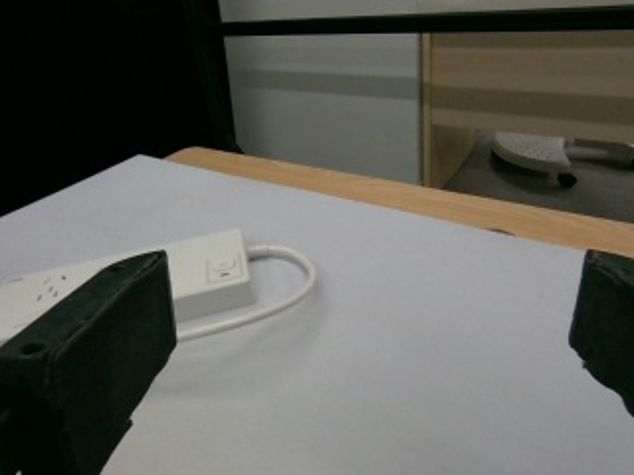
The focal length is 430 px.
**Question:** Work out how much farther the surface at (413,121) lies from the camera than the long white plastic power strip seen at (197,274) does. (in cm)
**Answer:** 117.1 cm.

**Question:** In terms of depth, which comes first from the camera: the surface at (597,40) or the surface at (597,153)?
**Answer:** The surface at (597,40).

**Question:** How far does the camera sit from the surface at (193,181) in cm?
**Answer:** 58.8 cm.

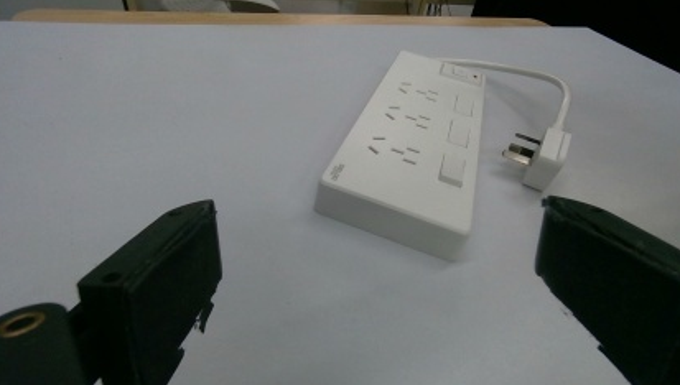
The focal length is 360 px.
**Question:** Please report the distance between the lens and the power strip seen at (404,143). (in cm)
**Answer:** 23.3 cm.

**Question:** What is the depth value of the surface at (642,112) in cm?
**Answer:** 38.6 cm.

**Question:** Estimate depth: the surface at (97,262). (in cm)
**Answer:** 16.8 cm.

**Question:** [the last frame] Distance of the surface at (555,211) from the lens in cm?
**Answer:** 7.8 cm.

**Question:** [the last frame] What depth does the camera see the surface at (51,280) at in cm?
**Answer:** 15.9 cm.

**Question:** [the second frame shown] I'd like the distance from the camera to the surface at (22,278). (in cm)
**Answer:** 15.7 cm.

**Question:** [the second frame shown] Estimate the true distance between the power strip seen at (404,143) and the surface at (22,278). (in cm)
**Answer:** 21.0 cm.

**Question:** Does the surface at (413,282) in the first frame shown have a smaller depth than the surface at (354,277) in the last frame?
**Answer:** Nope.

